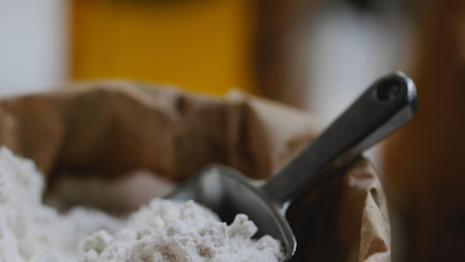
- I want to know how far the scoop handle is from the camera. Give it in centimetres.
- 54.3 centimeters
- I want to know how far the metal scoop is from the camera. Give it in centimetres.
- 55.5 centimeters
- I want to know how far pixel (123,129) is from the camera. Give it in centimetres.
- 64.1 centimeters
